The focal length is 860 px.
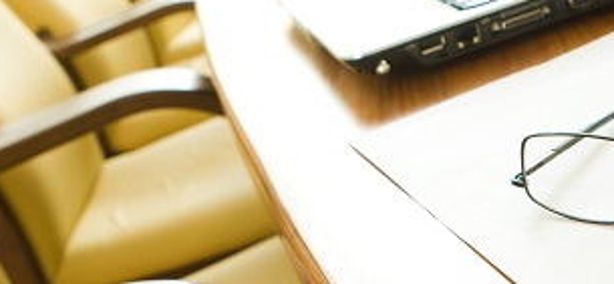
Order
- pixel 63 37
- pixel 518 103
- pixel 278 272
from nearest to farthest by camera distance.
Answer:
pixel 518 103 < pixel 278 272 < pixel 63 37

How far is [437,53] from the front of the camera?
0.62 meters

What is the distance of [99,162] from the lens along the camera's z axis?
1.41 metres

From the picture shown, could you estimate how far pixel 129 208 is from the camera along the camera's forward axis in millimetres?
1218

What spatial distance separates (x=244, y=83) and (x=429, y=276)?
14.6 inches

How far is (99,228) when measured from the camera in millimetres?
1175

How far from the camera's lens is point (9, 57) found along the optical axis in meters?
1.27

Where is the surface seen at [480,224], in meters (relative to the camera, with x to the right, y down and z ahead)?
(0.08, 0.04, 0.42)

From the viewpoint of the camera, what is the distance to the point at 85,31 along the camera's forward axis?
1569 millimetres

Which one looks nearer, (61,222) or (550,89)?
(550,89)

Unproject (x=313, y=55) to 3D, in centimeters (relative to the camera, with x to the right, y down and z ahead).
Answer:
(1, -8, 74)

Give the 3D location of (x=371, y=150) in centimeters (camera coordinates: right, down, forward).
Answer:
(4, 0, 53)

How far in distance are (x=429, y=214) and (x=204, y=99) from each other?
2.40 feet

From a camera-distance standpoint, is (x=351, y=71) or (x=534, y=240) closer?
(x=534, y=240)

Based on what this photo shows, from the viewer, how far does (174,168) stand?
4.34 feet

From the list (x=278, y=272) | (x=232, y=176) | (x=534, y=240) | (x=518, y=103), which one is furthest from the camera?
(x=232, y=176)

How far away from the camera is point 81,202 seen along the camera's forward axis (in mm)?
1260

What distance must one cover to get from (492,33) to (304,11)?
214 mm

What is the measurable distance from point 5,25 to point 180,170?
0.34 m

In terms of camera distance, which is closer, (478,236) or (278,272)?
(478,236)

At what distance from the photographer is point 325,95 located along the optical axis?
2.13ft

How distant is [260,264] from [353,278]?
62cm

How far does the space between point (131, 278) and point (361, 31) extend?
23.5 inches
